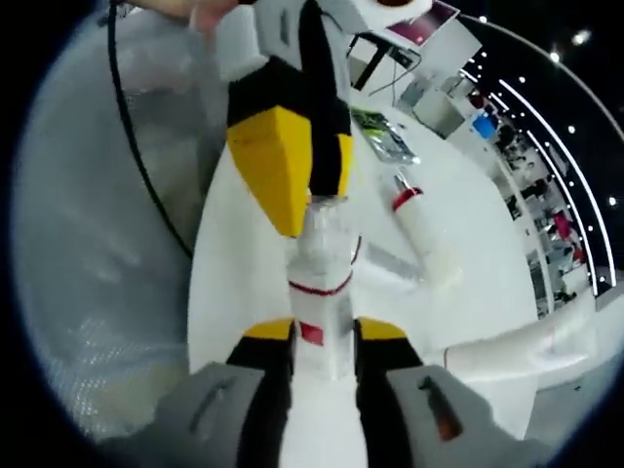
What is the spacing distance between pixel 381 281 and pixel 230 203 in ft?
0.498

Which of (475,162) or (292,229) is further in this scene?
(475,162)

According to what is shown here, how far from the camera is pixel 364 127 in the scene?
1.083ft

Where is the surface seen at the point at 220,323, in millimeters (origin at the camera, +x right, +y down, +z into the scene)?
(-73, 68, 122)

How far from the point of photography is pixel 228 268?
0.143 meters

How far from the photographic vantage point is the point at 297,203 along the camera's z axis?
7.0 cm

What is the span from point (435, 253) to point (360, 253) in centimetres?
11.1

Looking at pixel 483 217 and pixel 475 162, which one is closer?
pixel 483 217

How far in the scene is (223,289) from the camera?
135mm

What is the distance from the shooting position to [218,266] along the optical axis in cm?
14.0

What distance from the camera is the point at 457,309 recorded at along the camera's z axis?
0.228 m

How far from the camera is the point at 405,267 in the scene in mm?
178

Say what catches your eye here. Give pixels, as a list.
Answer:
- clear cap [322,269]

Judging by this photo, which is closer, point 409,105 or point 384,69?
point 384,69

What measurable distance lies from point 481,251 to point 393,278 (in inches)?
12.64

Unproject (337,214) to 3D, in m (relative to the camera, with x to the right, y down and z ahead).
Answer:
(0.007, -0.007, 0.091)

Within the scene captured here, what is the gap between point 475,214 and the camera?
40.1 centimetres

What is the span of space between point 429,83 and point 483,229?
4112 millimetres
